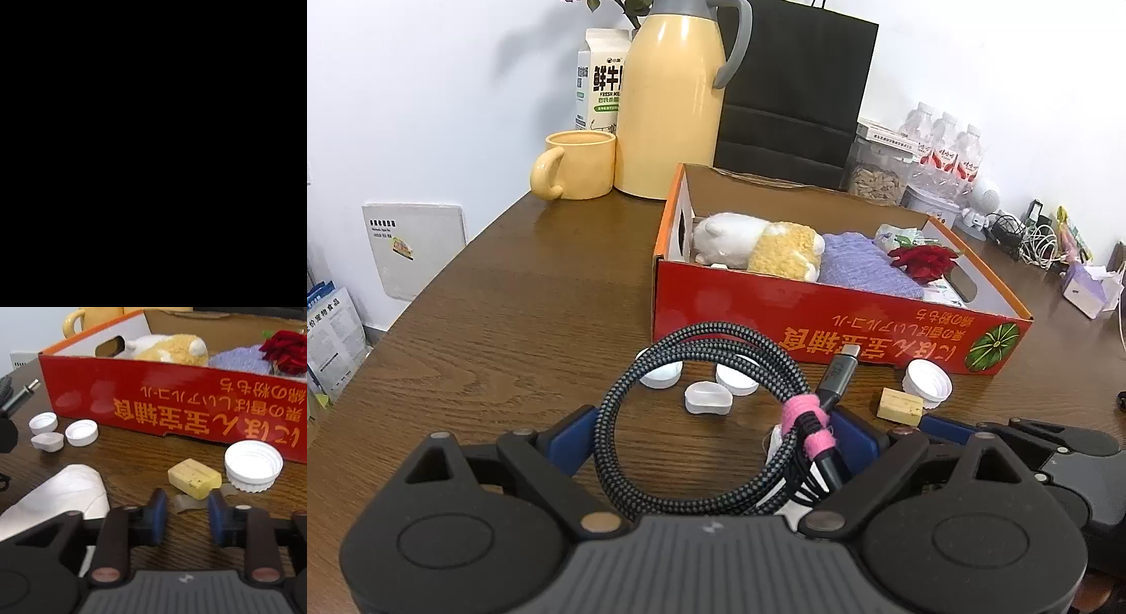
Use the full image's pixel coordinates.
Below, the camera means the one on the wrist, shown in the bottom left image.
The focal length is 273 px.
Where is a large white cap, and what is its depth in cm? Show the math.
Position in the image: (254, 465)
Edges: (224, 466), (283, 466)
Apparent size = 283 - 224 = 59 px
Actual size ~ 4.0 cm
Distance from the camera = focal length * actual size / apparent size = 273 * 4.0 / 59 = 18.5 cm
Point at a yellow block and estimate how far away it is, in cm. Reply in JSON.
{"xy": [194, 478], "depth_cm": 17.0}
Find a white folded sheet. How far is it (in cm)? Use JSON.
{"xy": [58, 495], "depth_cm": 16.1}
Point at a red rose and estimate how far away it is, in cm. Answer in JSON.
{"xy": [292, 349], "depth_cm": 21.0}
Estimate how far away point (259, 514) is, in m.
0.09
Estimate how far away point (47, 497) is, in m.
0.16
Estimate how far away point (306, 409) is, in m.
0.17
